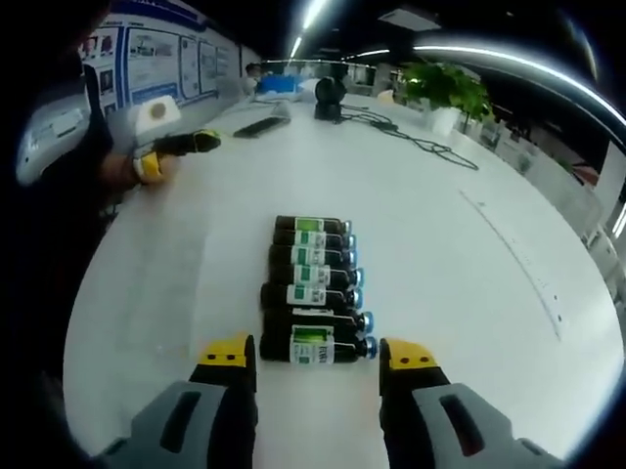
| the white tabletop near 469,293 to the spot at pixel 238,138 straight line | 20.0 inches |
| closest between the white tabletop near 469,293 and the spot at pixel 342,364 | the spot at pixel 342,364 |
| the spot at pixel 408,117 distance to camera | 31.0 inches |
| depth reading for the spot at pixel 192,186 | 10.0 inches |
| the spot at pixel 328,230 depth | 7.0 inches |
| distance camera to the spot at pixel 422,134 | 21.8 inches |
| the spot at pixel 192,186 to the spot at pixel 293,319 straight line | 10.1 inches |
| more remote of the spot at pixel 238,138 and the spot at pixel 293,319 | the spot at pixel 238,138 |
